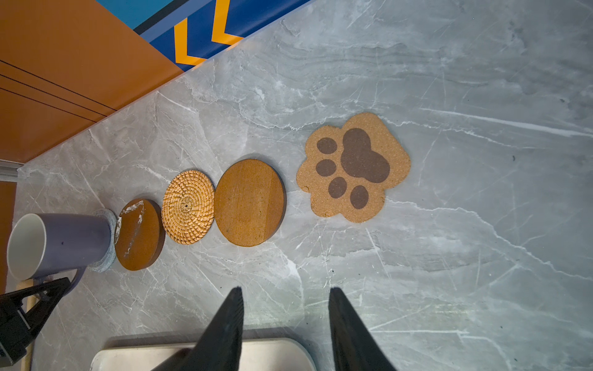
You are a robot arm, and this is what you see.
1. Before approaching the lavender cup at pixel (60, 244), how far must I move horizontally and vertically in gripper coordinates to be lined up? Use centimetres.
To center the lavender cup at pixel (60, 244) on the tool axis, the gripper moves 33.8 centimetres to the left and 12.5 centimetres down.
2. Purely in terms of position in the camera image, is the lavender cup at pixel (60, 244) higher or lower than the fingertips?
In the camera image, the lavender cup at pixel (60, 244) appears higher than the fingertips.
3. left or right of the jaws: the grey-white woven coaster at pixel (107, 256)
left
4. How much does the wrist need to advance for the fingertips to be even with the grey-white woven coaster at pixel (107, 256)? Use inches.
8.2 inches.
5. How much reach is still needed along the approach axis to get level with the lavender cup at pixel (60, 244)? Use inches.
6.6 inches ahead.
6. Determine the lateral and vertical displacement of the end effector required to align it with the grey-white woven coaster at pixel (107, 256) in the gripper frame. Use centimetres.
Move the gripper 32.8 centimetres to the left and 18.9 centimetres down.
